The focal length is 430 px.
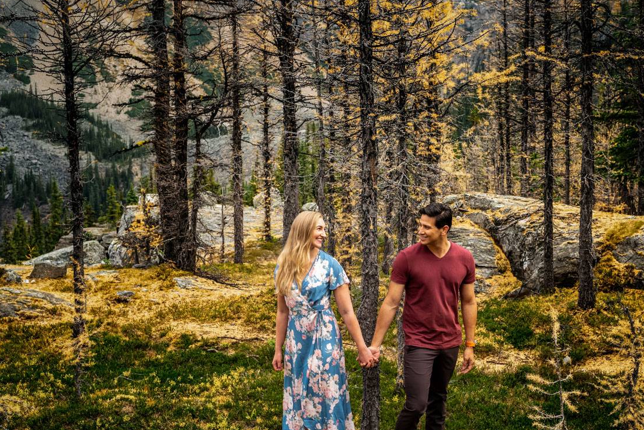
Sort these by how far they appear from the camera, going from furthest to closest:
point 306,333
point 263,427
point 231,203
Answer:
1. point 231,203
2. point 263,427
3. point 306,333

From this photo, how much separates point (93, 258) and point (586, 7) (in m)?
41.9

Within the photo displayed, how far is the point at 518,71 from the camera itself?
23011mm

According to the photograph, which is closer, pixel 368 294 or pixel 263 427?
pixel 368 294

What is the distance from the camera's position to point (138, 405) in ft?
26.9

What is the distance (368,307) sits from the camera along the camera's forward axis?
607 cm

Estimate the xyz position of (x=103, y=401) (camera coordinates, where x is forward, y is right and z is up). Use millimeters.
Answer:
(8339, -3975, -3479)

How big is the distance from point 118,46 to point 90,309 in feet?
24.0

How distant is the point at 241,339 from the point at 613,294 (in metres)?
11.0

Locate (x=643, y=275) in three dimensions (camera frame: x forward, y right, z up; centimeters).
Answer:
(1187, 978, -182)

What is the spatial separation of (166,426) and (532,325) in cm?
974

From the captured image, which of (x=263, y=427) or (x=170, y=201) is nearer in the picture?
(x=263, y=427)

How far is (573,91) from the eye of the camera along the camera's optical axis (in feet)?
53.6

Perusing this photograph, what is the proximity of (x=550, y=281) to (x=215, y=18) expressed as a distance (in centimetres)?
1397

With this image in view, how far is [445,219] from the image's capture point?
4972 millimetres

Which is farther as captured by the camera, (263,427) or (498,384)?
(498,384)

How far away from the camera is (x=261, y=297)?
14950 mm

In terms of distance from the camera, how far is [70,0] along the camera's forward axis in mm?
9857

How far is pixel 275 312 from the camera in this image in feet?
44.3

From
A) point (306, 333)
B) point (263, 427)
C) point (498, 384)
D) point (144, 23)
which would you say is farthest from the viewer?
point (144, 23)

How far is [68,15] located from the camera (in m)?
9.34

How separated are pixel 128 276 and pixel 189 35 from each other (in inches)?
347

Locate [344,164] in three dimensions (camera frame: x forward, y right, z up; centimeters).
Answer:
(889, 50, 100)
